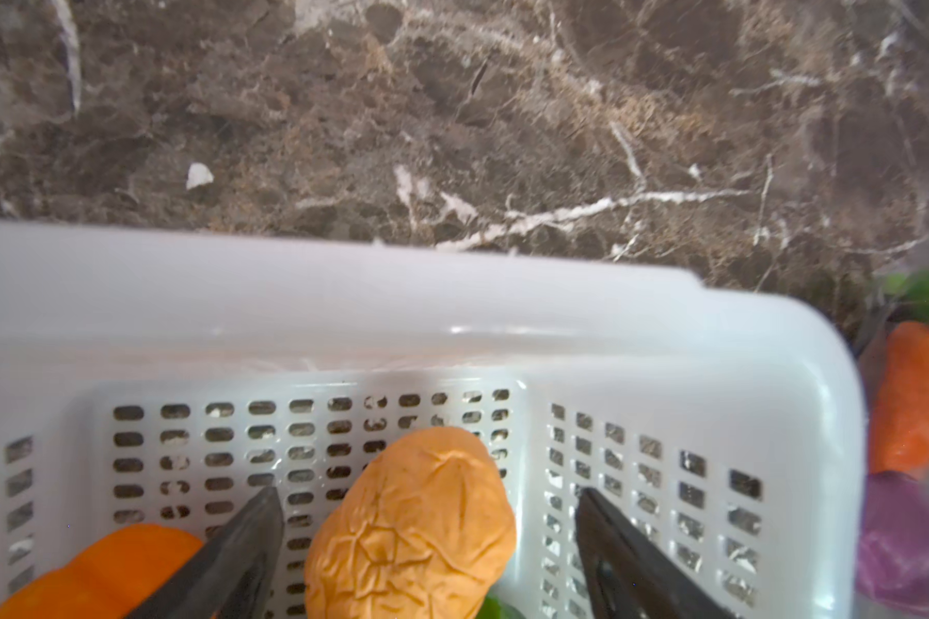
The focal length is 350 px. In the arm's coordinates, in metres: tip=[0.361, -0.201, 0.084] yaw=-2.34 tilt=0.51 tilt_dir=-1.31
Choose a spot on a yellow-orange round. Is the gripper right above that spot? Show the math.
Yellow-orange round: at (410, 530)
Where the gripper would land: (410, 482)
Offset right in the image ~ -0.002 m
Offset up in the image ~ -0.011 m
Image right, in the arm's axes = (cos(yaw), sin(yaw)) = (cos(-2.34), sin(-2.34)) = (-0.696, -0.718)
Image up, in the arm's axes = (-sin(yaw), cos(yaw)) = (0.718, -0.696)
Move = offset right * image right + offset up * image up = -0.002 * (-0.696, -0.718) + (-0.011) * (0.718, -0.696) = (-0.007, 0.009) m
Goal = tip + move = (0.361, -0.201) + (-0.007, 0.009) = (0.354, -0.192) m
Length of the move = sqrt((-0.007)**2 + 0.009**2) = 0.011 m
Lined up (within 0.02 m)? 0.011 < 0.02, so yes
